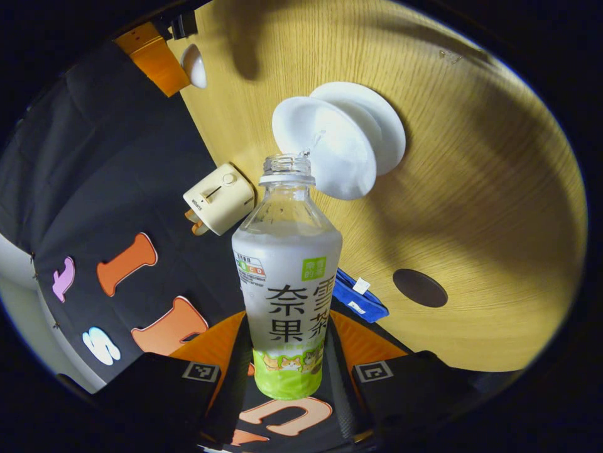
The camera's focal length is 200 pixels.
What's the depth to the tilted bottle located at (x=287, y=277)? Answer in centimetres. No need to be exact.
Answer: 9 centimetres
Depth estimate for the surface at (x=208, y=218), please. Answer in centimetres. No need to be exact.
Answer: 46 centimetres
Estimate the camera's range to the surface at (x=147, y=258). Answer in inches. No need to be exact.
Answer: 22 inches
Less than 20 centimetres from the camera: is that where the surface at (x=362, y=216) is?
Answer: no
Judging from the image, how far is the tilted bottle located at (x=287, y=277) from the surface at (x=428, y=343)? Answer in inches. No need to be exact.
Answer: 23 inches
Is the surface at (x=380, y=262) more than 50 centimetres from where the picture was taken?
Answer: no
